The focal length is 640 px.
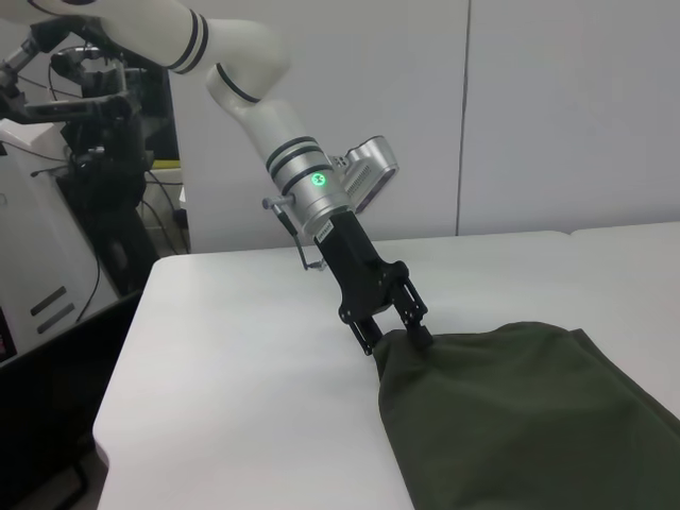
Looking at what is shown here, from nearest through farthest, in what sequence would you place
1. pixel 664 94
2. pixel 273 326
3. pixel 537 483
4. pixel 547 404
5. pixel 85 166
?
pixel 537 483 → pixel 547 404 → pixel 273 326 → pixel 664 94 → pixel 85 166

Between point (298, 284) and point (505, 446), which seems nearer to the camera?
point (505, 446)

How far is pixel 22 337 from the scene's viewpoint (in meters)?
1.82

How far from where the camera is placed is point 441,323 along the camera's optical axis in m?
0.71

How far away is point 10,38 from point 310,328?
1610 mm

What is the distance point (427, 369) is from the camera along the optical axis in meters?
0.59

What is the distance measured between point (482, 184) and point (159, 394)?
22.73 inches

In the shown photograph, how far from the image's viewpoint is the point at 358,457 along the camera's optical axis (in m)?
0.51

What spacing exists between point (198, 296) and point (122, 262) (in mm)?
1355

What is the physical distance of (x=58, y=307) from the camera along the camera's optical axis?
1.91m

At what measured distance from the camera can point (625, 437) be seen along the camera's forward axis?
1.679ft

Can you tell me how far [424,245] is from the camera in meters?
0.94

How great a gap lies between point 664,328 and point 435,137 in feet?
1.35

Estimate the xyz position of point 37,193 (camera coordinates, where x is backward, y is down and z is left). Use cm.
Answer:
(-176.6, -17.1, 83.9)

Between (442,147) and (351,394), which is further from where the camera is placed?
(442,147)

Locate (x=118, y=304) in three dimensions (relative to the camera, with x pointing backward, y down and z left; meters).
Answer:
(-0.812, 0.060, 0.286)

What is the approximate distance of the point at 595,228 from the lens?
0.98m

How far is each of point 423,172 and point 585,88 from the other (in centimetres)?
25.3

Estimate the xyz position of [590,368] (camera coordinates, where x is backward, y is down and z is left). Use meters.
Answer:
(-0.598, 0.103, -0.225)

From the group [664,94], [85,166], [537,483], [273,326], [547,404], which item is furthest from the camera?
[85,166]

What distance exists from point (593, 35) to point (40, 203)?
148.6 centimetres

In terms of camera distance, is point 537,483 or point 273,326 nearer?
point 537,483

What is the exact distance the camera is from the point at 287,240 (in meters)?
0.99
